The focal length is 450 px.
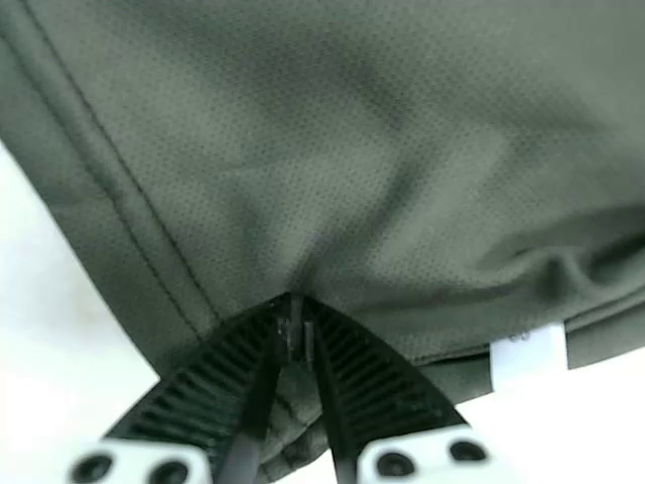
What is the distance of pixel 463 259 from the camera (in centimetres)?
11.7

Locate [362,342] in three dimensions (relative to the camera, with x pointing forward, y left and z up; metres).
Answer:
(0.101, -0.009, -0.022)

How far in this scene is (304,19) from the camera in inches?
3.56

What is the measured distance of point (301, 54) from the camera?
0.094 metres

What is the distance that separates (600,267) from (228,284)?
3.96 inches

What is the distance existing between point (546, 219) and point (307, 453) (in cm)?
9.8

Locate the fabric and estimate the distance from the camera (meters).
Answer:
[353,151], 0.104 meters

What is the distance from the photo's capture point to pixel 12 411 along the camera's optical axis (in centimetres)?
13.7

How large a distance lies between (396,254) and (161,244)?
0.187ft

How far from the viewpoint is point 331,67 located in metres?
0.096

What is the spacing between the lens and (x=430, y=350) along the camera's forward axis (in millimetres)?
130

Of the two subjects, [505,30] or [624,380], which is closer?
[505,30]

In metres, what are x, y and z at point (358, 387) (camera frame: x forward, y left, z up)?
(0.089, -0.007, -0.028)

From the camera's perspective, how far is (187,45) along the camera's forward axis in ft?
0.309

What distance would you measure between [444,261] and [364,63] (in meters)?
0.052

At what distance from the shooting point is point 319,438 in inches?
5.52

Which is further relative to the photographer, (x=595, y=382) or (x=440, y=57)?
(x=595, y=382)

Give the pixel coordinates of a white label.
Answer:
(529,353)

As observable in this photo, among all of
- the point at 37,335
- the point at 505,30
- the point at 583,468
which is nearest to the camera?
the point at 505,30
